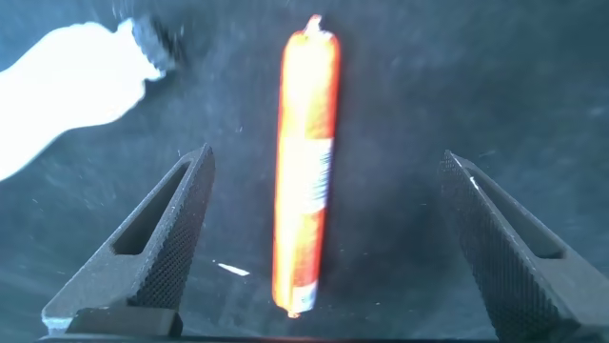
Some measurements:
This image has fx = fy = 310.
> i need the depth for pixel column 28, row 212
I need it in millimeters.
Roughly 198mm.
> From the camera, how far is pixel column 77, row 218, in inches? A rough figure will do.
About 8in.
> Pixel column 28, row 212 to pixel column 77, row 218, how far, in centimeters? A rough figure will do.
3cm
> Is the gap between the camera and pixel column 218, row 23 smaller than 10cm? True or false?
False
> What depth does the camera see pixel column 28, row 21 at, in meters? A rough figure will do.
Close to 0.16m.
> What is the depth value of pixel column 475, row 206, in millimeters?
About 99mm from the camera.
